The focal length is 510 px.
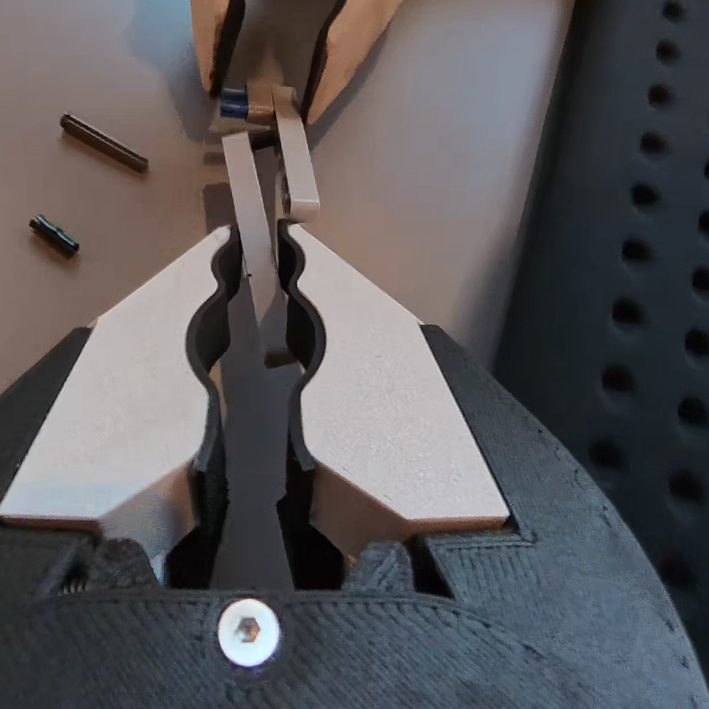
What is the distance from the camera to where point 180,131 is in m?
0.16

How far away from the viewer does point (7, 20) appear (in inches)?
5.78

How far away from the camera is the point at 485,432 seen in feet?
0.27

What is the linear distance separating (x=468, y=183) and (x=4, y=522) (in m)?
0.17

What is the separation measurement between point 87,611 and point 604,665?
52 mm

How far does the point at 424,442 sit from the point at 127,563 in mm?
42

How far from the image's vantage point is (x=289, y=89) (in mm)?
148

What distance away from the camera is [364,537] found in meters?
0.07

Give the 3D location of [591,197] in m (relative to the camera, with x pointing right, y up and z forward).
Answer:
(0.075, 0.053, 0.177)

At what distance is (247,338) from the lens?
0.516ft

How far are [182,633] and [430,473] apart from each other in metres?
0.04

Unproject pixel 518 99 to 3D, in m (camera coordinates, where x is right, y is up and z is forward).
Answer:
(0.063, 0.101, 0.201)

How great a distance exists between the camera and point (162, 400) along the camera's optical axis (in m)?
0.08

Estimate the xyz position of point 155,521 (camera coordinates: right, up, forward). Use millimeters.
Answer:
(-27, -22, 69)

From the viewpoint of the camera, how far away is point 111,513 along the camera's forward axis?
64 mm

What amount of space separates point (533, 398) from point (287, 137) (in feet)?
0.34

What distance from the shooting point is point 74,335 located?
87mm
